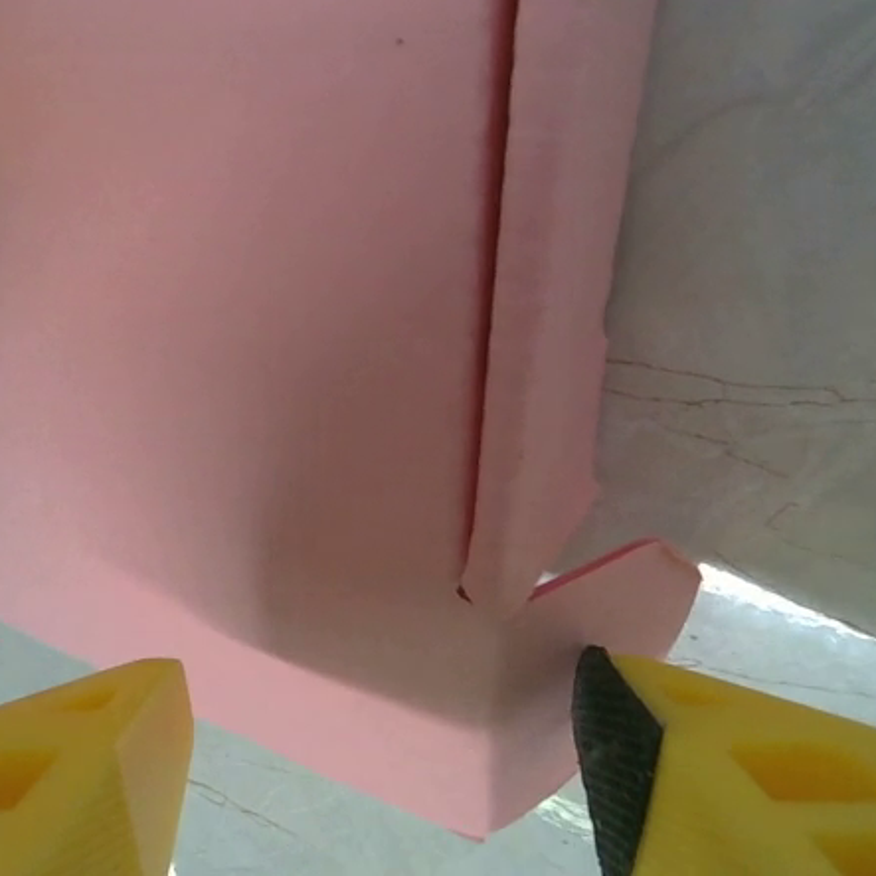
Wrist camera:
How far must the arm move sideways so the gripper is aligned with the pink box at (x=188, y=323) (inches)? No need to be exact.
Maybe 1in left.

